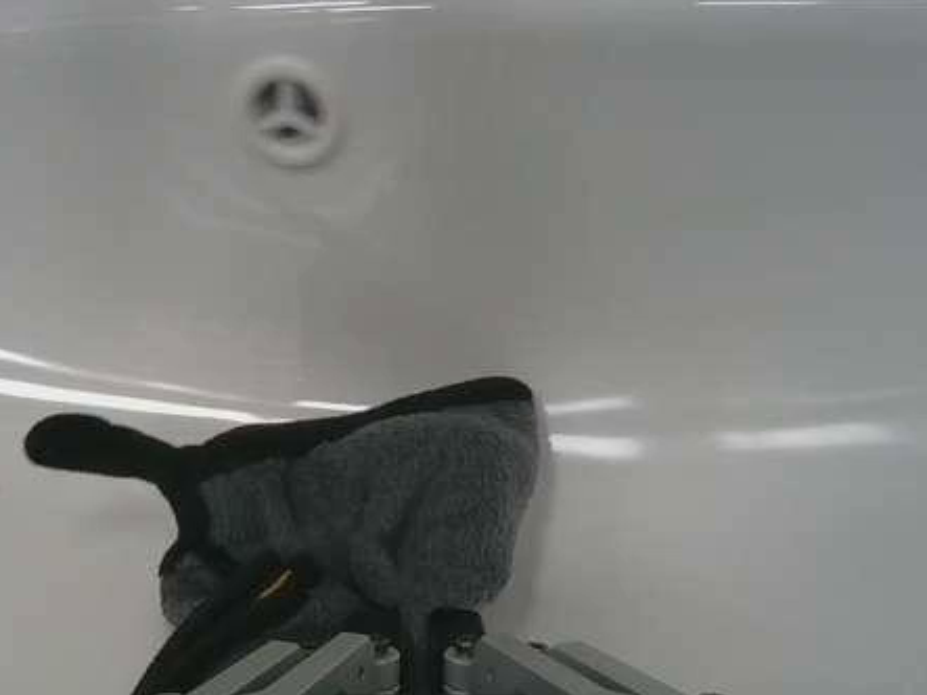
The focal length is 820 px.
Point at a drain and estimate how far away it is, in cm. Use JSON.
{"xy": [285, 101], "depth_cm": 22.2}
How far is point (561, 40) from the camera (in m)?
0.20
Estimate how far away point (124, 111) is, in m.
0.24
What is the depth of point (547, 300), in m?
0.23
